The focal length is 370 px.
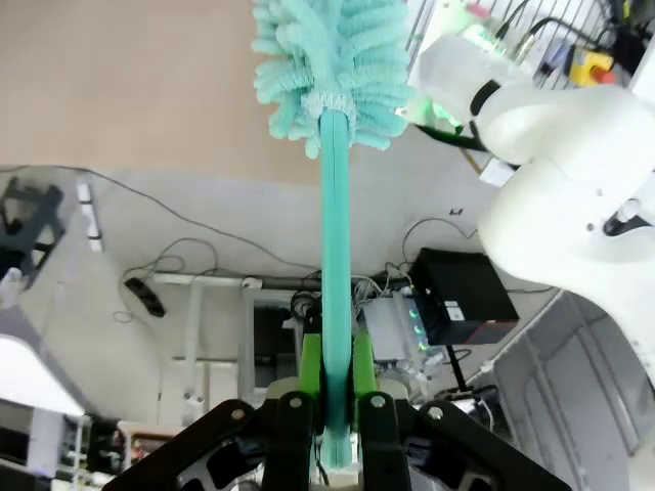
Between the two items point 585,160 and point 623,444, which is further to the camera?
point 623,444

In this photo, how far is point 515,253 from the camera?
35.7 cm

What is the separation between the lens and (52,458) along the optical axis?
119.76 inches

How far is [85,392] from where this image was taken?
2945 mm

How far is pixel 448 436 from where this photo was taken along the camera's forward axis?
0.091m

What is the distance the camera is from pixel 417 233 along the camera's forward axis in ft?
6.374

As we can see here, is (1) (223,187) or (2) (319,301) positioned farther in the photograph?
(2) (319,301)

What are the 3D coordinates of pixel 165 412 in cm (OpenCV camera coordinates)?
(-175.9, 169.4, 338.7)

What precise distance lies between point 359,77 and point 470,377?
4126 mm

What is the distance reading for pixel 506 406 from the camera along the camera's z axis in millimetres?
3320

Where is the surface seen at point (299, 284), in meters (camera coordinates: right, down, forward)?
(-0.188, 0.188, 2.096)

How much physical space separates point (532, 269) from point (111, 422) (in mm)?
4905

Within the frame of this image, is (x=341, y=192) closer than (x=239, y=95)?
Yes

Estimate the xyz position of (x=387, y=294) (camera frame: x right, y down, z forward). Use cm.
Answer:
(33.3, 25.7, 223.4)

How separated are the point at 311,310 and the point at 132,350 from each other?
1520 millimetres

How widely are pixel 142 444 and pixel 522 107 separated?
67.68 inches

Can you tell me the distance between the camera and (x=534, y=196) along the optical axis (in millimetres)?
327

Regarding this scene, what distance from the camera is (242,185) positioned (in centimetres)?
155.8

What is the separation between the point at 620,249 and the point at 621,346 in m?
2.766

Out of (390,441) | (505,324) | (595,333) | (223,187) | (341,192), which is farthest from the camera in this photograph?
(595,333)

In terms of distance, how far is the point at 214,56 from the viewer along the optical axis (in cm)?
38.8

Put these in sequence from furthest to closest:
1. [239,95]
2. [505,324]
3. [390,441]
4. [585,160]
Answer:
[505,324] > [239,95] > [585,160] > [390,441]

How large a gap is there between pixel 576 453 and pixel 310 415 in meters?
3.447
